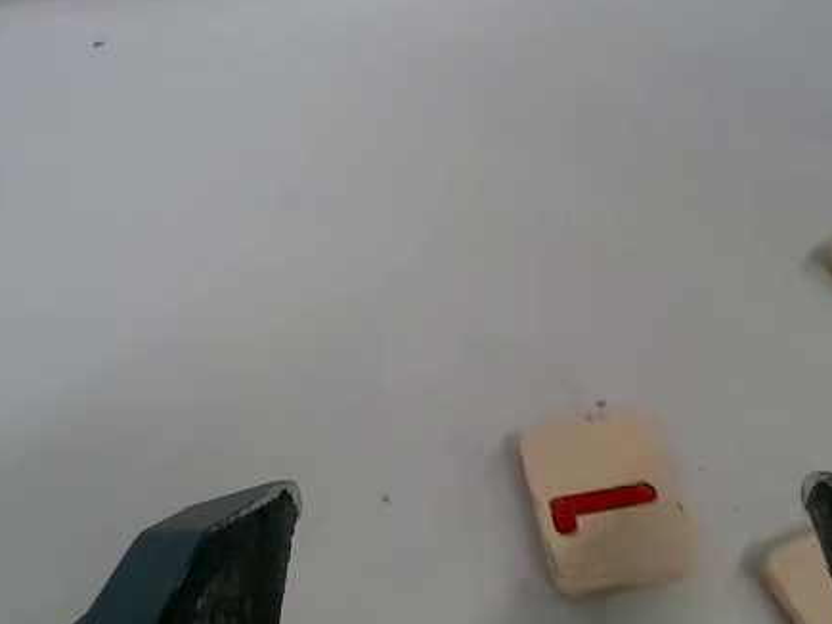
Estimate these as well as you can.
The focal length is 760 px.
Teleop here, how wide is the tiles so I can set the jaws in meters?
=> 0.029 metres.
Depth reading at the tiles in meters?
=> 0.146 metres.
